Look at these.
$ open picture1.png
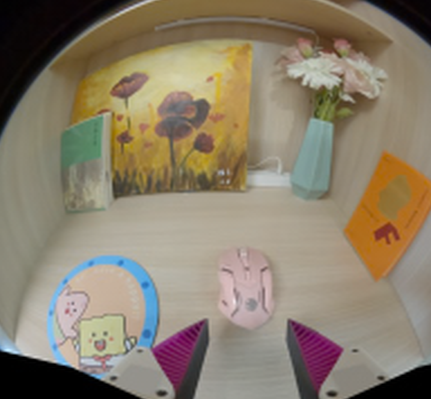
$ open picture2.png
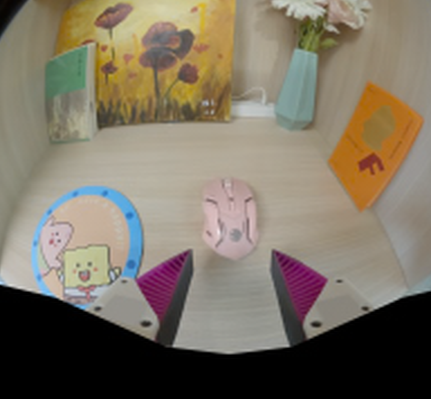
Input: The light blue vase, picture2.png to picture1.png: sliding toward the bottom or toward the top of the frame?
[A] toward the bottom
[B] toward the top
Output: A
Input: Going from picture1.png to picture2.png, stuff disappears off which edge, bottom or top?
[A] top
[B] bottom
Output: A
